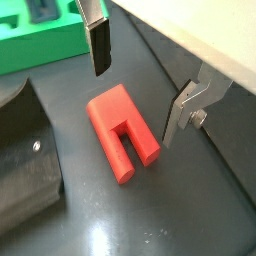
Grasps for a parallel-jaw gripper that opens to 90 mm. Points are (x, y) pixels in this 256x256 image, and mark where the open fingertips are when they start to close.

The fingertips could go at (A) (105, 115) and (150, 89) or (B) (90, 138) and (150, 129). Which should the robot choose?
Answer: B

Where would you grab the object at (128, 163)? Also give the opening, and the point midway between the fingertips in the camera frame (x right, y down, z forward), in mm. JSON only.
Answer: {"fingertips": [[93, 150], [144, 117]], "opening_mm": 85, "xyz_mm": [-7, 6, 229]}

